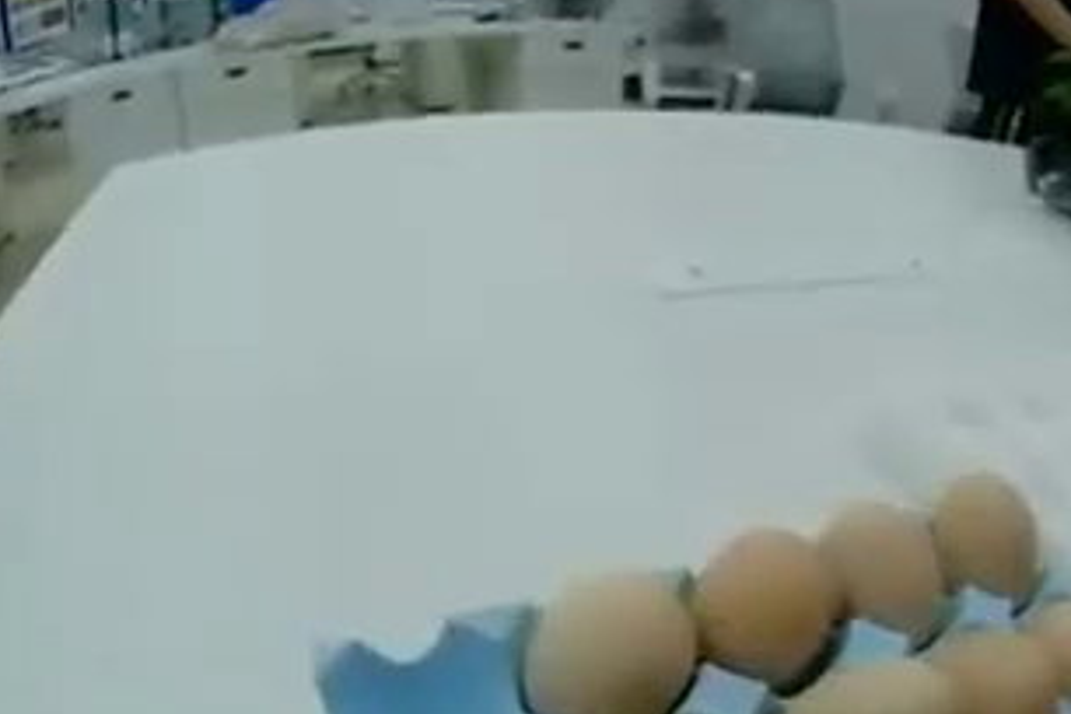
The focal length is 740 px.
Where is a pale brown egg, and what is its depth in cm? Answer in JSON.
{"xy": [610, 659], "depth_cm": 17.1}
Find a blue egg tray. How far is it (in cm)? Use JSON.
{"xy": [439, 712], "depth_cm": 18.6}
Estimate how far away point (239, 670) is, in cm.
22.4
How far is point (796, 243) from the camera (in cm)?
53.9
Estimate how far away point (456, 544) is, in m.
0.272
